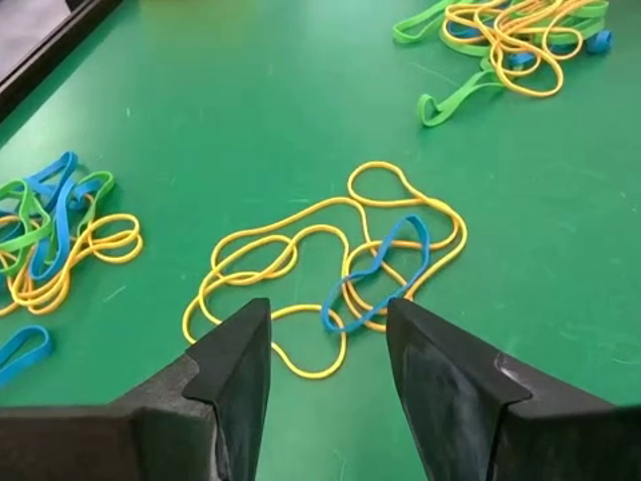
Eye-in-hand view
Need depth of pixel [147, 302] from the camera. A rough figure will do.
Approximately 23 cm.
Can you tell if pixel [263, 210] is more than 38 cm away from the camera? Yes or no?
No.
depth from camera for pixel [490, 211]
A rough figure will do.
Approximately 24 cm.
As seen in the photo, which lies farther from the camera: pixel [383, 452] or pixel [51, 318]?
Pixel [51, 318].
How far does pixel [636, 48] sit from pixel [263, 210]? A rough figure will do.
Approximately 28 cm.
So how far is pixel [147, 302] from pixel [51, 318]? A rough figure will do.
Approximately 6 cm.
